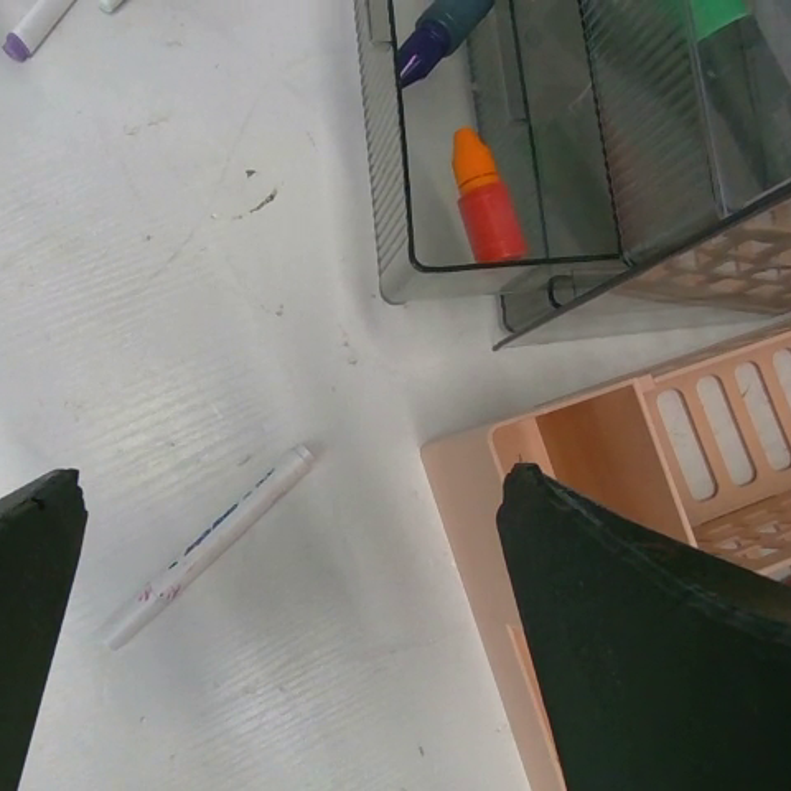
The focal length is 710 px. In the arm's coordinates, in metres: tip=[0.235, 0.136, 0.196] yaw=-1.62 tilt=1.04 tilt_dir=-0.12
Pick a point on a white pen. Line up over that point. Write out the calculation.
White pen: pixel (210, 546)
Where the gripper would land: (251, 501)
Gap right in the image ≈ -0.018 m
Gap up in the image ≈ -0.020 m
Image right, in the arm's axes = (cos(yaw), sin(yaw)) = (cos(-1.62), sin(-1.62)) = (-0.049, -0.999)
Image up, in the arm's axes = (-sin(yaw), cos(yaw)) = (0.999, -0.049)
Move = gap right * image right + gap up * image up = -0.018 * (-0.049, -0.999) + (-0.020) * (0.999, -0.049) = (-0.019, 0.019) m
Target = tip + move = (0.235, 0.136) + (-0.019, 0.019) = (0.216, 0.155) m
Distance to move = sqrt((-0.019)^2 + 0.019^2) = 0.027 m
Lined up to begin with (within 0.02 m)? 0.027 >= 0.02, so no
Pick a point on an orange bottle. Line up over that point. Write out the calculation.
Orange bottle: pixel (490, 198)
Where the gripper would land: (251, 501)
Gap right in the image ≈ 0.091 m
Gap up in the image ≈ 0.118 m
Image right, in the arm's axes = (cos(yaw), sin(yaw)) = (cos(-1.62), sin(-1.62)) = (-0.049, -0.999)
Image up, in the arm's axes = (-sin(yaw), cos(yaw)) = (0.999, -0.049)
Move = gap right * image right + gap up * image up = 0.091 * (-0.049, -0.999) + 0.118 * (0.999, -0.049) = (0.113, -0.097) m
Target = tip + move = (0.235, 0.136) + (0.113, -0.097) = (0.348, 0.039) m
Distance to move = sqrt(0.113^2 + (-0.097)^2) = 0.149 m
Lined up to begin with (within 0.02 m)? 0.149 >= 0.02, so no
